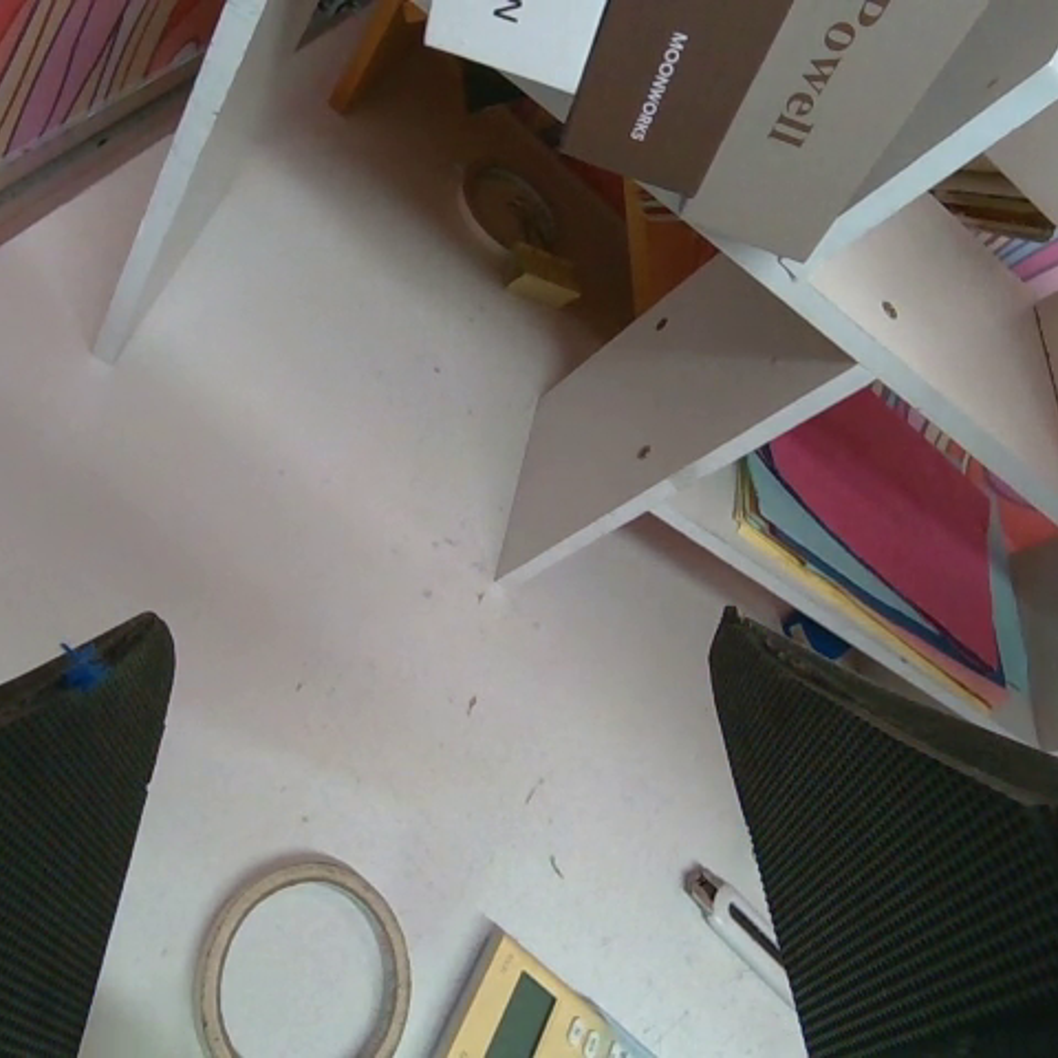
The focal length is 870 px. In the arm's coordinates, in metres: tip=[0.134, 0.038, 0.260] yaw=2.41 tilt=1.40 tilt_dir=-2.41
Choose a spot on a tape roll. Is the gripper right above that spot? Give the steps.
Tape roll: pixel (309, 871)
Going straight down, the gripper lands at: (101, 836)
Gap right in the picture ≈ 0.087 m
Gap up in the picture ≈ -0.008 m
Picture right, in the arm's axes = (cos(yaw), sin(yaw)) = (cos(2.41), sin(2.41)) = (-0.744, 0.668)
Picture up, in the arm's axes = (-sin(yaw), cos(yaw)) = (-0.668, -0.744)
Move = gap right × picture right + gap up × picture up = 0.087 × (-0.744, 0.668) + (-0.008) × (-0.668, -0.744) = (-0.059, 0.064) m
Target = tip + move = (0.134, 0.038) + (-0.059, 0.064) = (0.075, 0.102) m
Length of the move = √((-0.059)² + 0.064²) = 0.087 m
Lined up (within 0.02 m)? 0.087 ≥ 0.02, so no
